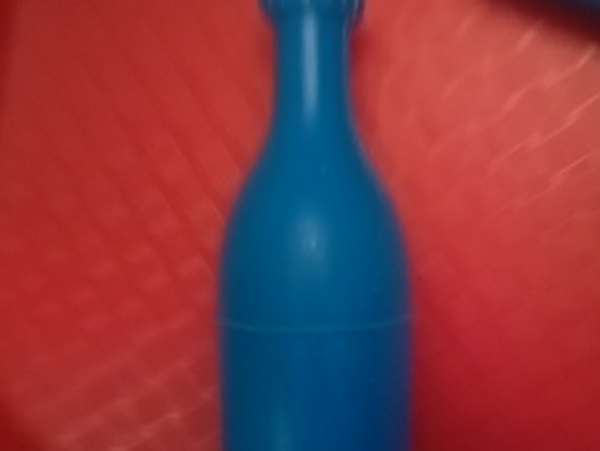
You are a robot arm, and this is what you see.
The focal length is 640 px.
<question>How much distance separates the camera from the blue bottle at (317,396)? Use a full sentence.</question>
<answer>The depth of the blue bottle at (317,396) is 11.5 centimeters.</answer>
<question>What's the z-distance of pixel (154,308) from the camera? Use a full sentence.</question>
<answer>Seen from the camera, pixel (154,308) lies at a depth of 15.1 centimeters.</answer>
<question>Range to pixel (286,29)? Use a full sentence.</question>
<answer>From where the picture was taken, pixel (286,29) is about 12.7 centimeters away.</answer>
<question>Looking at this photo, is pixel (6,52) or pixel (507,37) farther from where the picture was taken? Use a full sentence.</question>
<answer>Between pixel (6,52) and pixel (507,37), the greater distance from the camera belongs to pixel (6,52).</answer>
